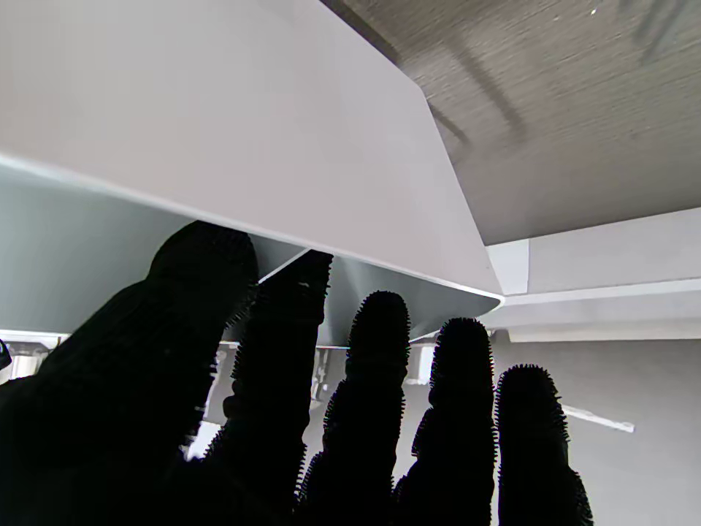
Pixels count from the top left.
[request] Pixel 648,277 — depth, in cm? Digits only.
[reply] 32.5
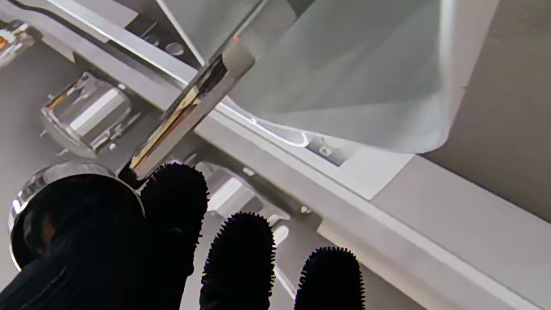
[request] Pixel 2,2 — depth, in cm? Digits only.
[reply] 70.0
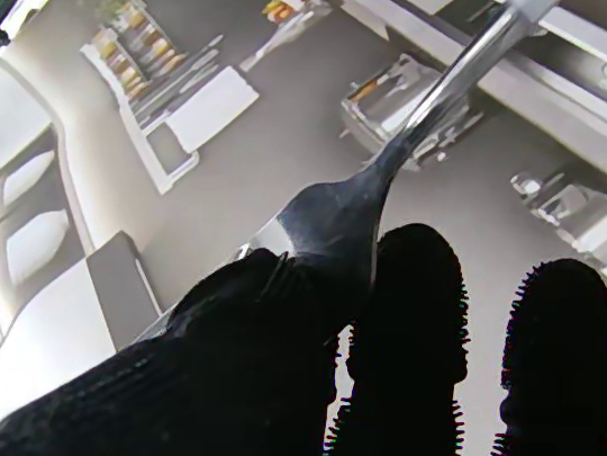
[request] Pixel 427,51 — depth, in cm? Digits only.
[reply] 57.6
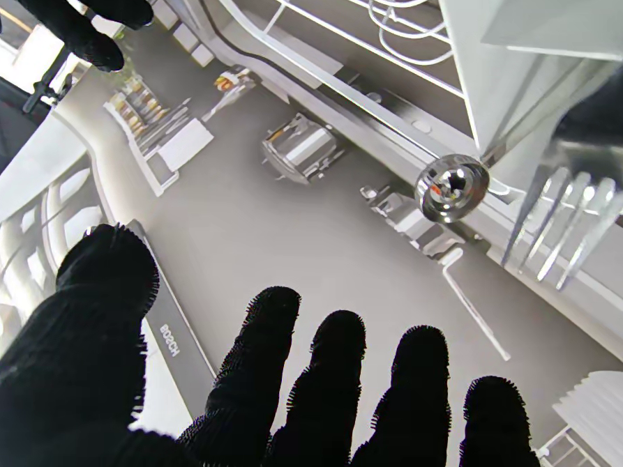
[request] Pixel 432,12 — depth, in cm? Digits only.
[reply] 34.4
